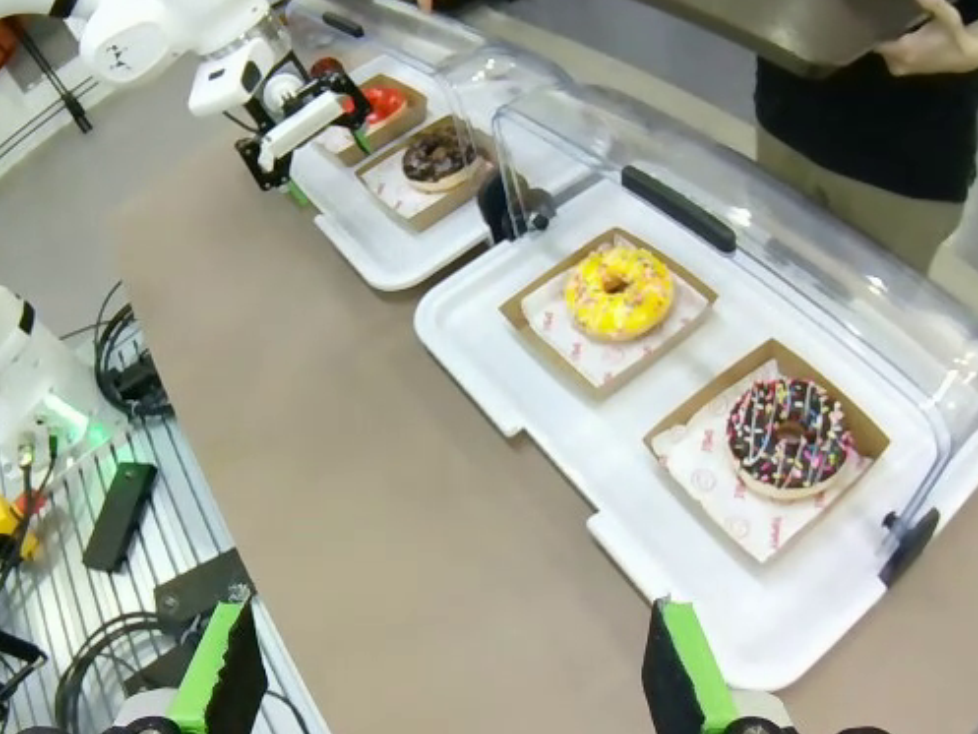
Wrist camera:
Loading items starting from the right side of the image, is the yellow donut at pixel <620, 290> loaded before or after the chocolate donut at pixel <792, 443>?
after
A vertical line sweeps across the photo from right to left. Which does it reach last, the chocolate donut at pixel <792, 443> or the yellow donut at pixel <620, 290>?
the yellow donut
